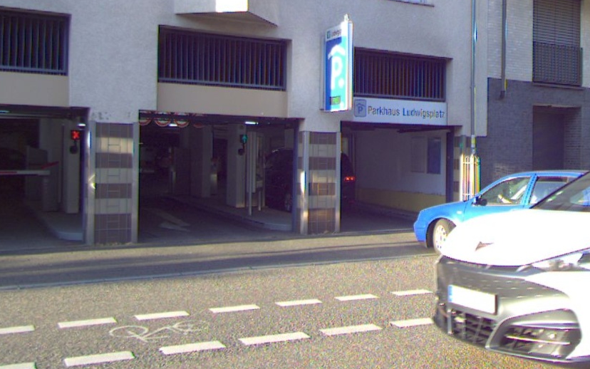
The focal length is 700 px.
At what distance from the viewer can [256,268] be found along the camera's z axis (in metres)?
10.1

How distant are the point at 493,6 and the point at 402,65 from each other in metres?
2.84

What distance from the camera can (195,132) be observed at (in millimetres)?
21587

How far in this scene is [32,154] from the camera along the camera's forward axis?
20562 mm

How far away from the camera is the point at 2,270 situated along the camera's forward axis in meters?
10.1

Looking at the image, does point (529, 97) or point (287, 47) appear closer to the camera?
point (287, 47)

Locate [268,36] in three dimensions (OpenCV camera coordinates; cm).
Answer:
(-55, -313, 1552)

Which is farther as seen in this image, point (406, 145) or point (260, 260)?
point (406, 145)

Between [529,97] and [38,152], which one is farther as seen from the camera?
[38,152]

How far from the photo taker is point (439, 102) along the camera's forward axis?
15785mm

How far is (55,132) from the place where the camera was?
19745mm

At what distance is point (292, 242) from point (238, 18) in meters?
4.27

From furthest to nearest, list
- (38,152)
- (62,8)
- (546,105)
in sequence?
(38,152)
(546,105)
(62,8)

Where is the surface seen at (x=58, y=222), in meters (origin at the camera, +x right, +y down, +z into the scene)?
(-4.41, 0.68, 14.26)

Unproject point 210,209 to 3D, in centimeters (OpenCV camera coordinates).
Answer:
(-200, 59, 1784)

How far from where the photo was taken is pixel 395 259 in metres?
10.6

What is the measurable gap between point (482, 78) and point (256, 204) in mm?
6304

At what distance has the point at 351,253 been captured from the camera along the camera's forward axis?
37.5 ft

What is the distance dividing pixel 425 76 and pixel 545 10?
350 cm

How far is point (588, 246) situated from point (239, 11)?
9860 millimetres

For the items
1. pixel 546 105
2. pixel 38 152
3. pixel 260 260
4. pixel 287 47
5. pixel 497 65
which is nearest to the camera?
pixel 260 260

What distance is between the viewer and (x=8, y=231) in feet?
45.8

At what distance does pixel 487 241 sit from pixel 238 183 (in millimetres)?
13780
